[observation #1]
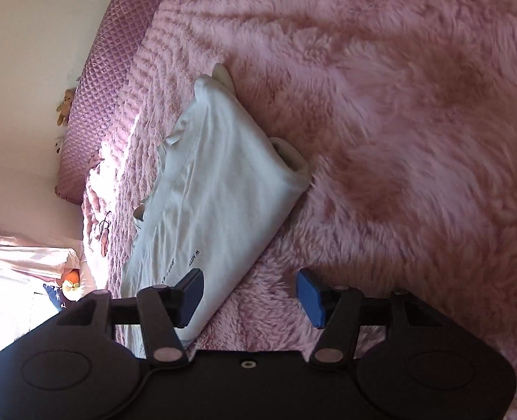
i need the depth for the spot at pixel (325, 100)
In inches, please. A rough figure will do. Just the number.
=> 6
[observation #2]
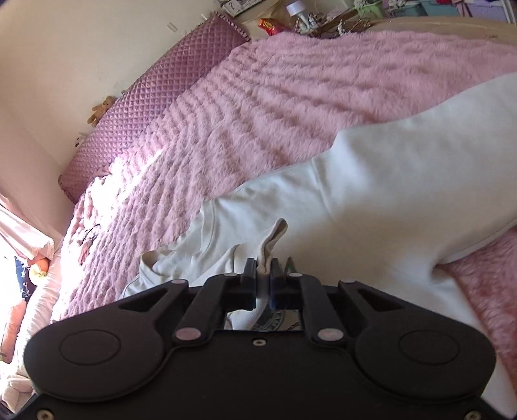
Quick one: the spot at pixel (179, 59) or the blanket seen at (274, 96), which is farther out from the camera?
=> spot at pixel (179, 59)
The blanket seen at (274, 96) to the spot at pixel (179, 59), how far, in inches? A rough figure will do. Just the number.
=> 51
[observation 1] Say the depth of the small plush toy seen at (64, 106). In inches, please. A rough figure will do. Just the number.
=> 64
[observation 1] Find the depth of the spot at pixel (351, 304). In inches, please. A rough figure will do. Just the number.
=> 3
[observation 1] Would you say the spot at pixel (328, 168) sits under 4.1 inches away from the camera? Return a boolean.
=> false
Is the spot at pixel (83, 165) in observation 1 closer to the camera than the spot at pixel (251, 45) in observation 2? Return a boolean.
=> false
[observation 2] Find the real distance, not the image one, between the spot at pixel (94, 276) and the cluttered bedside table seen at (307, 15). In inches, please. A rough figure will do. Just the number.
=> 60
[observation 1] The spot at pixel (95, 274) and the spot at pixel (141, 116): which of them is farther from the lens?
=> spot at pixel (95, 274)
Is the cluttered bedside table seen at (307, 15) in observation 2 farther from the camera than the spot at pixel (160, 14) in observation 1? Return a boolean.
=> false
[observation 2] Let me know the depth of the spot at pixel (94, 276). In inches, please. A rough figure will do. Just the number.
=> 24
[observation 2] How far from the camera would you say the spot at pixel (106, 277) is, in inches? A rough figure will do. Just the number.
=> 21
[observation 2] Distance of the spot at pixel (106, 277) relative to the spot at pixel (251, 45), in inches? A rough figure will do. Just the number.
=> 54
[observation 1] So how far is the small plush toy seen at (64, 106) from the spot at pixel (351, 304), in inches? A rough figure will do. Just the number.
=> 93
